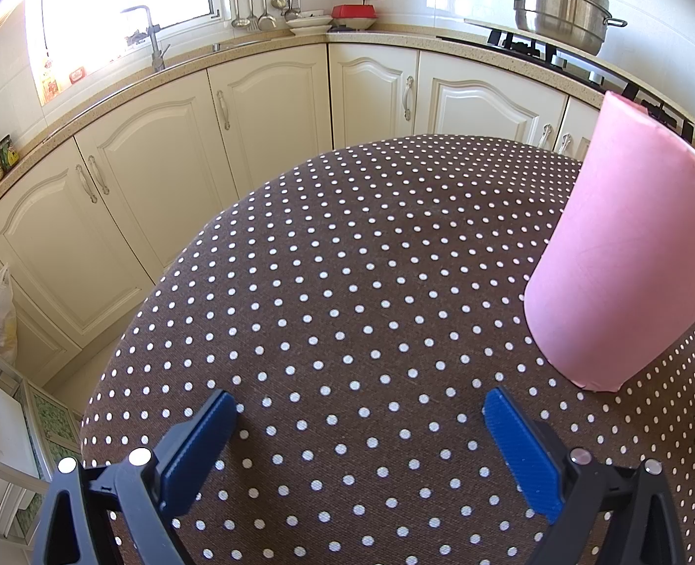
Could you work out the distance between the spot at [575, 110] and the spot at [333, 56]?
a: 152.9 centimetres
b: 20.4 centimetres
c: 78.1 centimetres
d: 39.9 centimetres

c: 78.1 centimetres

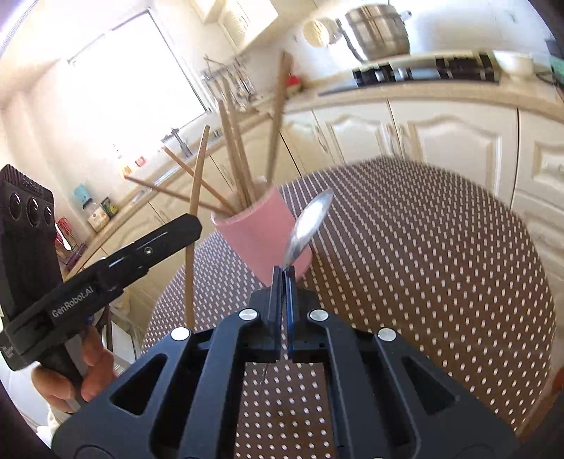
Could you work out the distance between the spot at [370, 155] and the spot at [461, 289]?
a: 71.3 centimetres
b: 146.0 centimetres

a: 71.3 centimetres

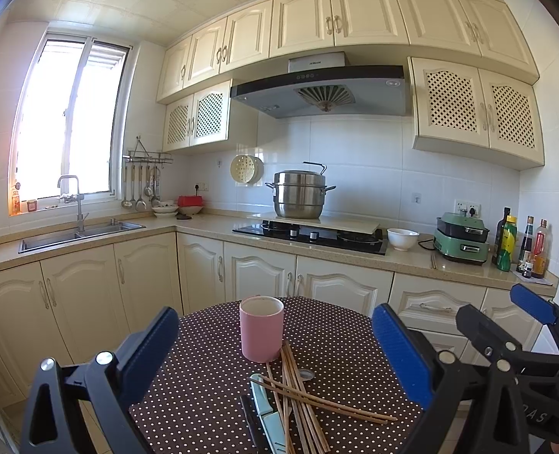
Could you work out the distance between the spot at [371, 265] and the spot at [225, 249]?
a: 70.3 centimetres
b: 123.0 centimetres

a: 70.3 centimetres

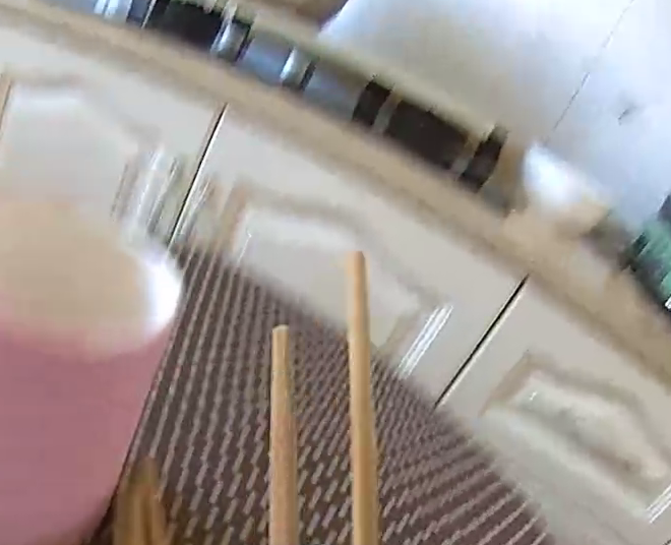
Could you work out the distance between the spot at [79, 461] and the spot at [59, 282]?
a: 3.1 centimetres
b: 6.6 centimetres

b: 6.6 centimetres

